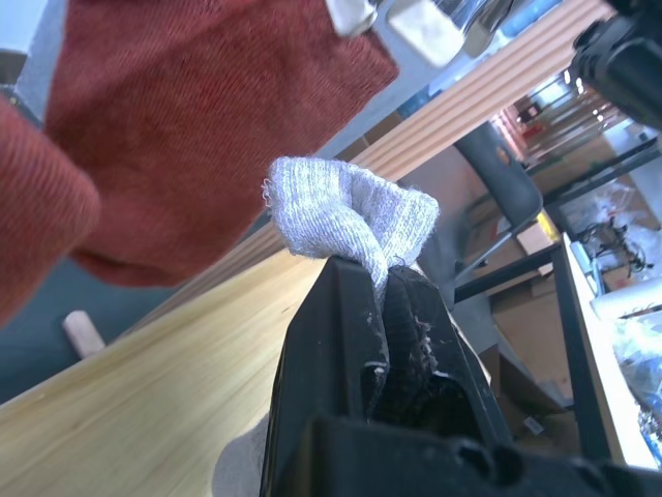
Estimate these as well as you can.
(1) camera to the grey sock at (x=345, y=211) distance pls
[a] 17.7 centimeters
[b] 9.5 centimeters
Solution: b
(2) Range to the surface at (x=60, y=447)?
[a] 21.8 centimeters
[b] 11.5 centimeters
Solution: a
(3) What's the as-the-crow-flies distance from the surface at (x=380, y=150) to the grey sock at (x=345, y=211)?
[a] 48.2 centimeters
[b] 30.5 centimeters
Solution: b
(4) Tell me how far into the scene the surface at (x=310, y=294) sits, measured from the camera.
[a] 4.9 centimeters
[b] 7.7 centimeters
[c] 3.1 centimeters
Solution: b
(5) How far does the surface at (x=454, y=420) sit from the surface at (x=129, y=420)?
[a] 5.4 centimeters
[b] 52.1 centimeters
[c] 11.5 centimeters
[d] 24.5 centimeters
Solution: d
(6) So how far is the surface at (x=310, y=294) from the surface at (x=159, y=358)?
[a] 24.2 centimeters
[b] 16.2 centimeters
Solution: a
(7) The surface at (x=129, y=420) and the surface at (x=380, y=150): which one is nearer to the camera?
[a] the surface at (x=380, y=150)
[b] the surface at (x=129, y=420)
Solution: b
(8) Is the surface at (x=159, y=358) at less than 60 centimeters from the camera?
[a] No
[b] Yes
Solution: b
